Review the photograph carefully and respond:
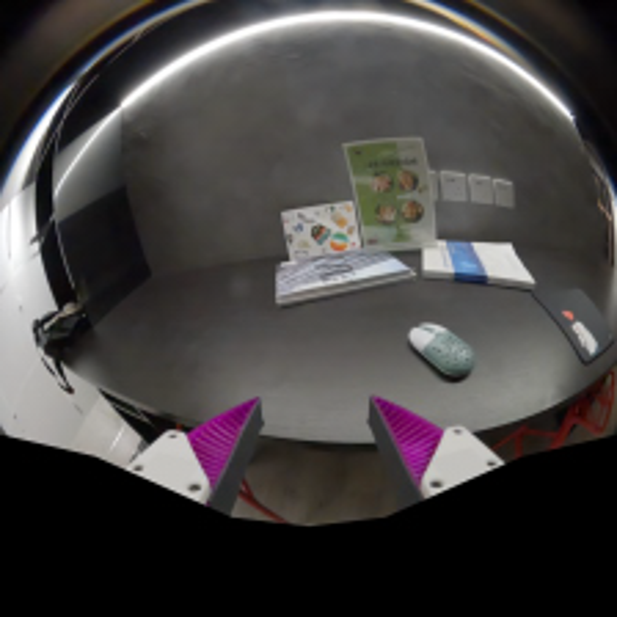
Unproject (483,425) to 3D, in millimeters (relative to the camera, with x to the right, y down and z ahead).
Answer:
(193, 131, 187)

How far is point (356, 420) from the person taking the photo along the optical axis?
249 mm

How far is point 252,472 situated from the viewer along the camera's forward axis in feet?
3.09

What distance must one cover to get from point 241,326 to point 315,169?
0.49m

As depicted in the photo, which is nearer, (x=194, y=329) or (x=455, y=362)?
(x=455, y=362)

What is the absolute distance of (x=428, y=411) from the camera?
232 mm

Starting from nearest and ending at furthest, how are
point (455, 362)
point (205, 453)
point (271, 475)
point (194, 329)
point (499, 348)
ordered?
point (205, 453) → point (455, 362) → point (499, 348) → point (194, 329) → point (271, 475)

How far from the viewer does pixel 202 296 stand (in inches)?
24.49

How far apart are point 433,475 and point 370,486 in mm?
1059

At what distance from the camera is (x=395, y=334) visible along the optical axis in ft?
1.21

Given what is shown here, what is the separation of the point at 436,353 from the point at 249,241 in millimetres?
686

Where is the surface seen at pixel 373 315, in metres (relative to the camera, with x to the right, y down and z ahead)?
(0.117, 0.014, 0.428)

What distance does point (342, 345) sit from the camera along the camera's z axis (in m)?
0.37

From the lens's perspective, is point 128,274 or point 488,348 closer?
point 488,348

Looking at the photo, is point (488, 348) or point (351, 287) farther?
point (351, 287)

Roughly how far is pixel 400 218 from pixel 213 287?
1.840 feet

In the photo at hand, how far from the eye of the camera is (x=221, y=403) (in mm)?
288

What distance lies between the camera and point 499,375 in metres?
0.24

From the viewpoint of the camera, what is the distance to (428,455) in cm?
7.9

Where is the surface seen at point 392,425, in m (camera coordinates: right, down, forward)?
(0.047, 0.066, 0.117)

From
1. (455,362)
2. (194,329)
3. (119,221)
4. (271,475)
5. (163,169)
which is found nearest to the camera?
(455,362)

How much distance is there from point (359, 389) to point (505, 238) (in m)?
0.76

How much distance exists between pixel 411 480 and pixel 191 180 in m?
0.92
